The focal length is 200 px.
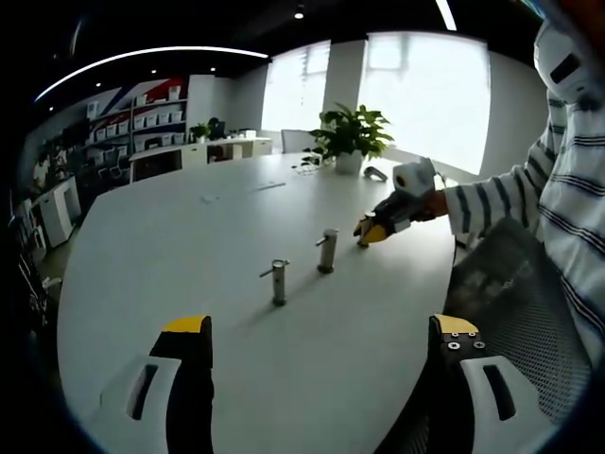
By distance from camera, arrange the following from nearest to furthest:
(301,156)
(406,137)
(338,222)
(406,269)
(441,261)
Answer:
(406,269), (441,261), (338,222), (301,156), (406,137)

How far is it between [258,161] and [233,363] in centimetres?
105.6

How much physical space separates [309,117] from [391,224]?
3.400 metres

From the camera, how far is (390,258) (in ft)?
1.142

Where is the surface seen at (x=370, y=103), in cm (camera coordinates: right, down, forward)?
(73.7, -178.0, 231.0)

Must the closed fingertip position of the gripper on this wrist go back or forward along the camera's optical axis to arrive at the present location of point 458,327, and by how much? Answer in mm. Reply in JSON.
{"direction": "back", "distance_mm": 34}

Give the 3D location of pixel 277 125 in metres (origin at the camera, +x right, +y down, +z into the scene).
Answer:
(-0.810, -2.181, 3.648)

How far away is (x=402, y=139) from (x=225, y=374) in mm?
2729

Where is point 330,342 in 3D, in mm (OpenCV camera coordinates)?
(15, 121, 195)

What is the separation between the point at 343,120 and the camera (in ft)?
2.894

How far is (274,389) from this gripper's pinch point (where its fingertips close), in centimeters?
10.0

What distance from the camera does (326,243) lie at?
0.277 metres

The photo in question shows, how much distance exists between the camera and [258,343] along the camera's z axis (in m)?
0.182

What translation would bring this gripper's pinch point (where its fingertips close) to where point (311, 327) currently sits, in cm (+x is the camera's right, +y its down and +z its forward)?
(-1.0, 5.1, 9.5)

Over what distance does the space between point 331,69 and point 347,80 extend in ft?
1.323

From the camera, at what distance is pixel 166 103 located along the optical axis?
2.959 metres

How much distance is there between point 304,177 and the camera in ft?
2.611

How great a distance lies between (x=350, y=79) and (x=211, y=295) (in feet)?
10.288

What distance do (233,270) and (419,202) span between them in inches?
13.15

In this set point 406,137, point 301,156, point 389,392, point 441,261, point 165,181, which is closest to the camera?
point 389,392

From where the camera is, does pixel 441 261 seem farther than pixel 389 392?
Yes

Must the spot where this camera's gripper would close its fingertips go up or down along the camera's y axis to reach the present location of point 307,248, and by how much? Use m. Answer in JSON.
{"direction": "up", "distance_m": 0.030}

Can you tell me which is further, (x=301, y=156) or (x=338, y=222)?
(x=301, y=156)

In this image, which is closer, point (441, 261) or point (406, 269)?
point (406, 269)

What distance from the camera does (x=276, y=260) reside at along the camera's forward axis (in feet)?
0.696

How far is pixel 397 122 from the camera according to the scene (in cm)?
217.2

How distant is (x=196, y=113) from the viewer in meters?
3.714
